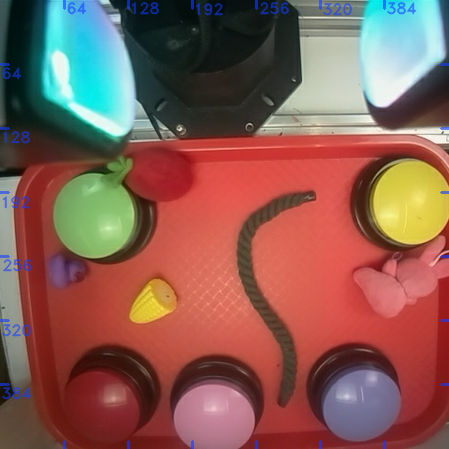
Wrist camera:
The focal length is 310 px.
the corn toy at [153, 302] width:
1 inch
